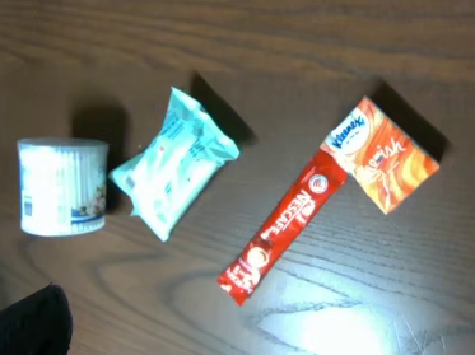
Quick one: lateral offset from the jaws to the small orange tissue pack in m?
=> right: 0.071 metres
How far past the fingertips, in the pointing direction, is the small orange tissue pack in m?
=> about 0.202 metres
